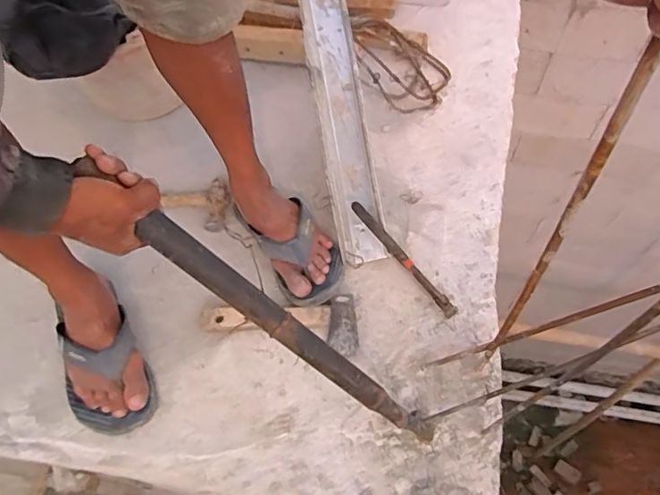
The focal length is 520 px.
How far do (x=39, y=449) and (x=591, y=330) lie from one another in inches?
86.96

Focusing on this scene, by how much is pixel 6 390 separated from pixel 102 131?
480 millimetres

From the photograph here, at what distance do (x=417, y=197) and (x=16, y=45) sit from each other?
0.613 metres

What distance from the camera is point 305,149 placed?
0.930 metres

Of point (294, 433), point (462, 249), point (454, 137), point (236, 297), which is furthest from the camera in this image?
point (454, 137)

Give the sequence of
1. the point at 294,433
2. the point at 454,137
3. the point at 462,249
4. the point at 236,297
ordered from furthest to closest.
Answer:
the point at 454,137 → the point at 462,249 → the point at 294,433 → the point at 236,297

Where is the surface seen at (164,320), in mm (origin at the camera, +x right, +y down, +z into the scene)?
(-249, 110, 811)

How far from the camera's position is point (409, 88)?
0.979 metres

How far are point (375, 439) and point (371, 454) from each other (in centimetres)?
2.1

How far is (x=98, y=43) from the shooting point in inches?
30.01

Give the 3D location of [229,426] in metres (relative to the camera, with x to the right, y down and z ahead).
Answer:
(-0.136, 0.245, 0.726)

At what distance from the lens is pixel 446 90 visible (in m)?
0.999

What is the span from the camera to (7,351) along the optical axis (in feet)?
2.618

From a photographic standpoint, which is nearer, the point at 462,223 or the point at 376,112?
the point at 462,223

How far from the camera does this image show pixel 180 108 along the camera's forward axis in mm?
1028

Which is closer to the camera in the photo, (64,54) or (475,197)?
(64,54)

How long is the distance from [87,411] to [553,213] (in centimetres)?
232.6

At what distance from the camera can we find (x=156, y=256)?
2.827 feet

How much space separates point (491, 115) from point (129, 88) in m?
0.655

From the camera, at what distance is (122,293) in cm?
81.5

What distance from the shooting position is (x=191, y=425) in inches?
28.49

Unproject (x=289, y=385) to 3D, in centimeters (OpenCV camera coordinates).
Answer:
(-5.6, 19.6, 74.8)
